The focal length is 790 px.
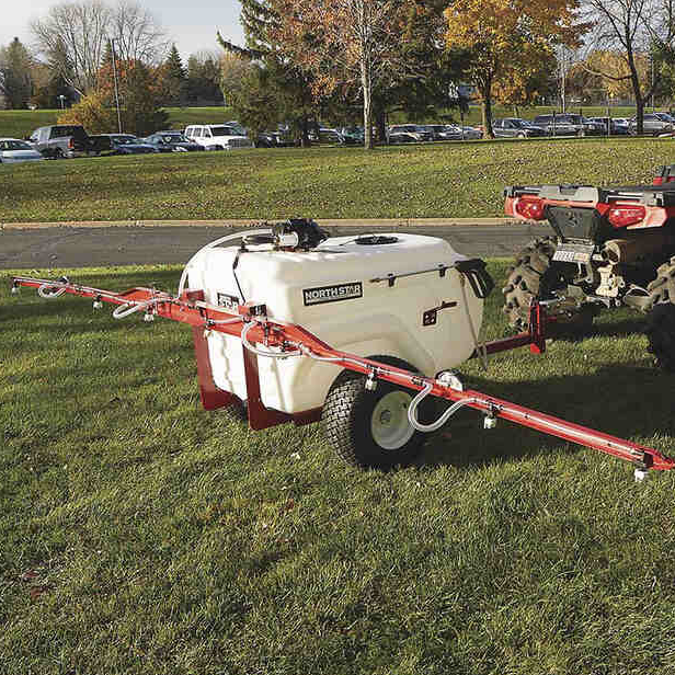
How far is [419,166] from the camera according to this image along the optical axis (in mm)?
23306

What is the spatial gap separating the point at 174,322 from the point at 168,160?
21539 mm

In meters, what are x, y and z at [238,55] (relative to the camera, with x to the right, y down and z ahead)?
(-5.31, -15.11, 41.90)

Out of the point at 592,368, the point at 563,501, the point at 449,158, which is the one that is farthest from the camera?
the point at 449,158

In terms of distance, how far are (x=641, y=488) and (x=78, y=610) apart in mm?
2783

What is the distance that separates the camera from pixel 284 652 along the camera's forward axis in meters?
3.06

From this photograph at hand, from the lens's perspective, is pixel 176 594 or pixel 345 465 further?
pixel 345 465

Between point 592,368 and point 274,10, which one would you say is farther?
point 274,10

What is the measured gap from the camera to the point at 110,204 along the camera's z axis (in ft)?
65.4

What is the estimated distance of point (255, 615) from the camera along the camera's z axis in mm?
3266

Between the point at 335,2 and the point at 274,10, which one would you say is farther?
the point at 274,10

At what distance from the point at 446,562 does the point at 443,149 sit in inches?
980

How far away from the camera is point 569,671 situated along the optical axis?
9.51 feet

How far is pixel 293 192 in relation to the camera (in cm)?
2043

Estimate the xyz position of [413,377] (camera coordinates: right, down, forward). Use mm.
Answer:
(353, 184, 3647)

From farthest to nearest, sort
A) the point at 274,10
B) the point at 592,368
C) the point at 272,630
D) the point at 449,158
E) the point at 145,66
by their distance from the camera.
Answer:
the point at 145,66 > the point at 274,10 > the point at 449,158 > the point at 592,368 > the point at 272,630

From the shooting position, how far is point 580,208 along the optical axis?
641cm

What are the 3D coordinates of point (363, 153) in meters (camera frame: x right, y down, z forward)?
(0.91, -6.45, 27.47)

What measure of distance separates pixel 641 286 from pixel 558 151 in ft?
63.4

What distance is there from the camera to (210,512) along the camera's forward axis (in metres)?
4.09

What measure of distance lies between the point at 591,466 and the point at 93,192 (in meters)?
19.6

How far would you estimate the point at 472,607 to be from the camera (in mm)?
3277

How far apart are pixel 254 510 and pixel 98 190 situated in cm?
1952
